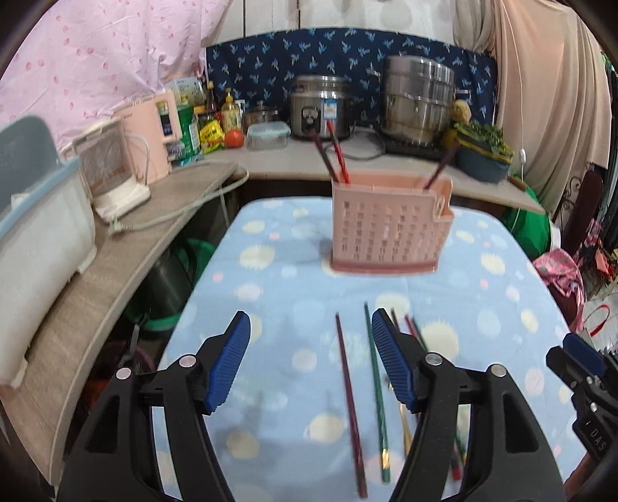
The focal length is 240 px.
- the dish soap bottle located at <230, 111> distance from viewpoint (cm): 86.0
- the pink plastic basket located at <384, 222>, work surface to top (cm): 14.4
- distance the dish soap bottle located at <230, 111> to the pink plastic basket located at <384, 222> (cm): 90.3
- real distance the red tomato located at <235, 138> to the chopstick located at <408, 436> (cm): 95.0
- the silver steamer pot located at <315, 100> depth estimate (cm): 72.3
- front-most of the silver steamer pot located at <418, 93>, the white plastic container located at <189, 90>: silver steamer pot
